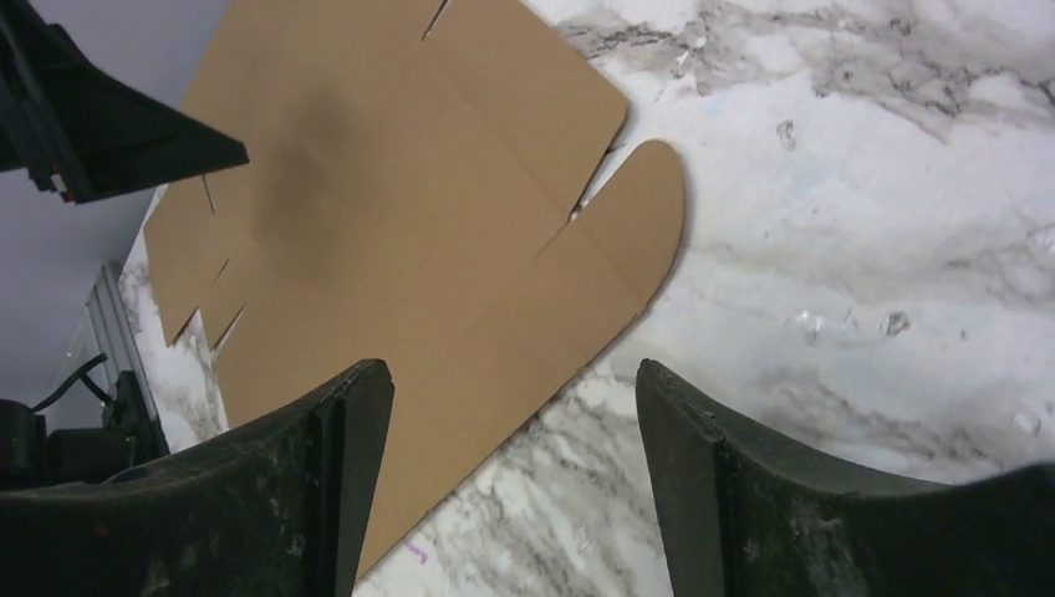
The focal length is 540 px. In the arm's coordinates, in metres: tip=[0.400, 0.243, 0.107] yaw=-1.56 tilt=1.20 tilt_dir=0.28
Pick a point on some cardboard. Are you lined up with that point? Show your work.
Cardboard: pixel (386, 245)
Where the gripper would land if lowered straight down: (648, 390)
Offset right in the image ≈ -0.166 m
Offset up in the image ≈ 0.099 m
Image right, in the arm's axes = (cos(yaw), sin(yaw)) = (cos(-1.56), sin(-1.56)) = (0.011, -1.000)
Image up, in the arm's axes = (-sin(yaw), cos(yaw)) = (1.000, 0.011)
Move = offset right * image right + offset up * image up = -0.166 * (0.011, -1.000) + 0.099 * (1.000, 0.011) = (0.097, 0.167) m
Target = tip + move = (0.400, 0.243) + (0.097, 0.167) = (0.497, 0.410) m
Distance to move = sqrt(0.097^2 + 0.167^2) = 0.193 m
Lined up (within 0.02 m)? 0.193 >= 0.02, so no
